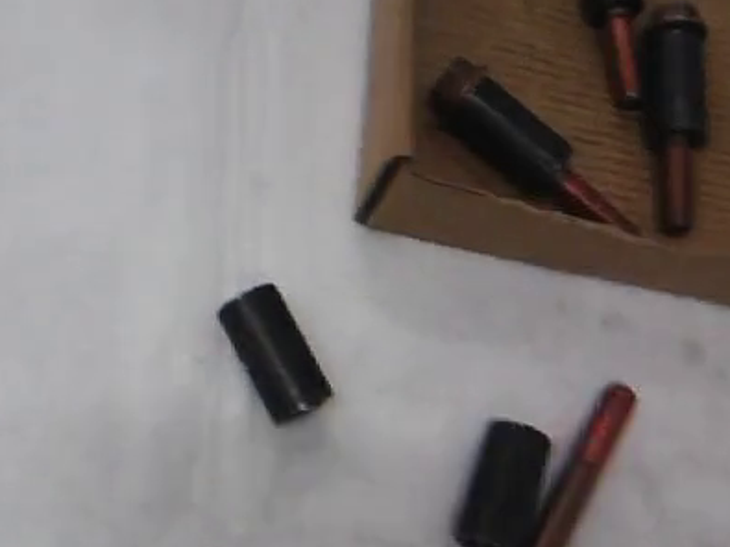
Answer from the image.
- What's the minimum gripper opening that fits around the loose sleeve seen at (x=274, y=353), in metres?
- approx. 0.018 m
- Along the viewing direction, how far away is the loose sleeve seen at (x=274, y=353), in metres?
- approx. 0.236 m
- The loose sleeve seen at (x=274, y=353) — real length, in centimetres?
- approx. 3.6 cm
